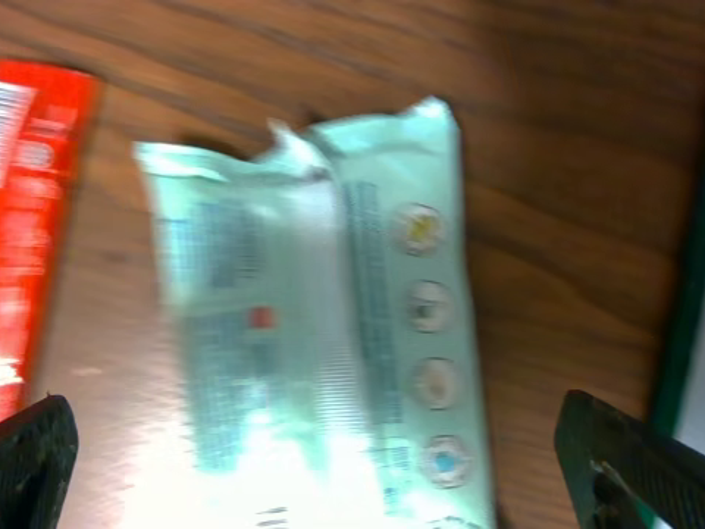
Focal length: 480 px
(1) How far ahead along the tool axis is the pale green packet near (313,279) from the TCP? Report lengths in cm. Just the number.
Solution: 4
